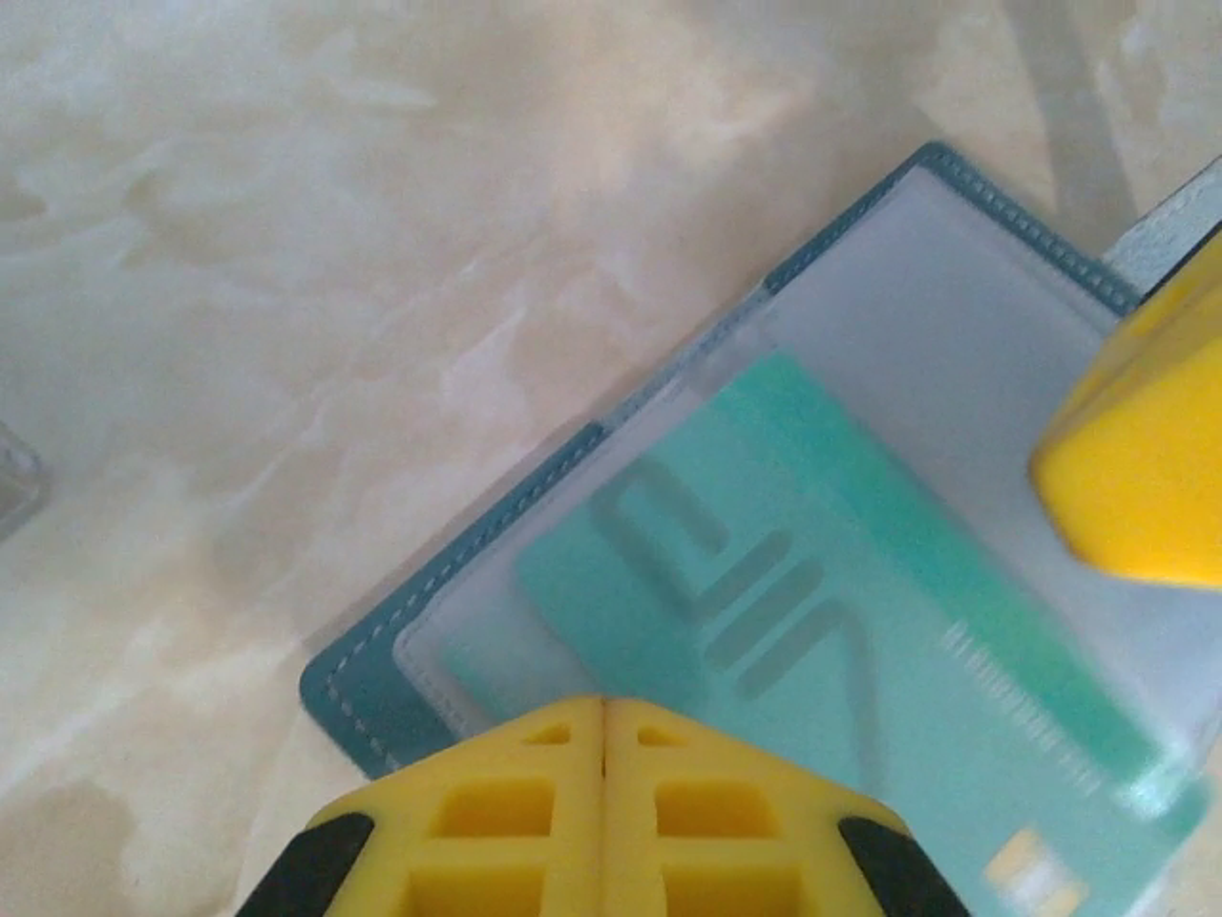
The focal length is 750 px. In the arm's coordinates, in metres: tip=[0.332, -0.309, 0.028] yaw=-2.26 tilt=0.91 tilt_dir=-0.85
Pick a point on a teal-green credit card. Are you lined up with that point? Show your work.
Teal-green credit card: pixel (764, 574)
Spot straight below the gripper: (586, 746)
Gap right in the picture: about 0.024 m
Gap up in the picture: about 0.024 m
Picture right, in the arm's axes = (cos(yaw), sin(yaw)) = (cos(-2.26), sin(-2.26)) = (-0.636, -0.772)
Picture up, in the arm's axes = (-sin(yaw), cos(yaw)) = (0.772, -0.636)
Move = gap right * picture right + gap up * picture up = 0.024 * (-0.636, -0.772) + 0.024 * (0.772, -0.636) = (0.003, -0.034) m
Target = tip + move = (0.332, -0.309) + (0.003, -0.034) = (0.335, -0.343) m
Distance to move = sqrt(0.003^2 + (-0.034)^2) = 0.034 m
Lined up (within 0.02 m)? 0.034 >= 0.02, so no
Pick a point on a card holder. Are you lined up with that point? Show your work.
Card holder: pixel (367, 681)
Spot straight below the gripper: (586, 746)
Gap right in the picture: about -0.031 m
Gap up in the picture: about 0.008 m
Picture right, in the arm's axes = (cos(yaw), sin(yaw)) = (cos(-2.26), sin(-2.26)) = (-0.636, -0.772)
Picture up, in the arm's axes = (-sin(yaw), cos(yaw)) = (0.772, -0.636)
Move = gap right * picture right + gap up * picture up = -0.031 * (-0.636, -0.772) + 0.008 * (0.772, -0.636) = (0.026, 0.019) m
Target = tip + move = (0.332, -0.309) + (0.026, 0.019) = (0.358, -0.290) m
Distance to move = sqrt(0.026^2 + 0.019^2) = 0.032 m
Lined up (within 0.02 m)? 0.032 >= 0.02, so no
